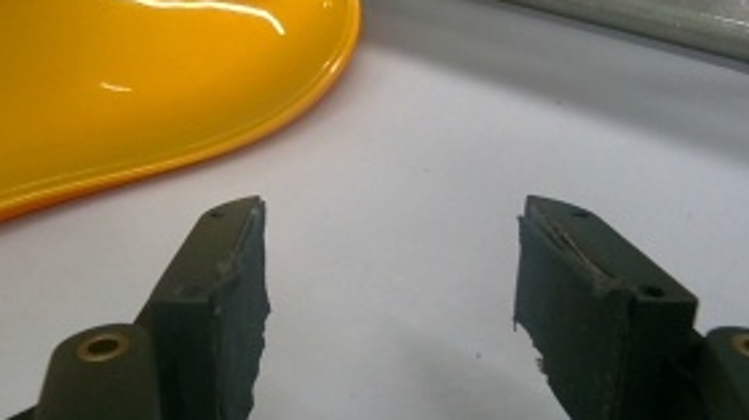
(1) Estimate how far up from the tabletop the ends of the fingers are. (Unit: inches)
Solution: 1.5 inches
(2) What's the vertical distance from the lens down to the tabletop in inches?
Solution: 5.3 inches
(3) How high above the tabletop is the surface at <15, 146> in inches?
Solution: 0.9 inches
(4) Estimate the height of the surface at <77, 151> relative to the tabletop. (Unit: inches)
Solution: 0.6 inches
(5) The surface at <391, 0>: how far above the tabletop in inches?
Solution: 0.0 inches
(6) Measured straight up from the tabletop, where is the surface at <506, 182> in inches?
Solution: 0.0 inches
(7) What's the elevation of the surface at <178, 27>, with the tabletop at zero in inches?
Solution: 1.4 inches
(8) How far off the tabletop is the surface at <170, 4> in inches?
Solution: 1.6 inches
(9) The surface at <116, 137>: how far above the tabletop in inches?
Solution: 0.6 inches
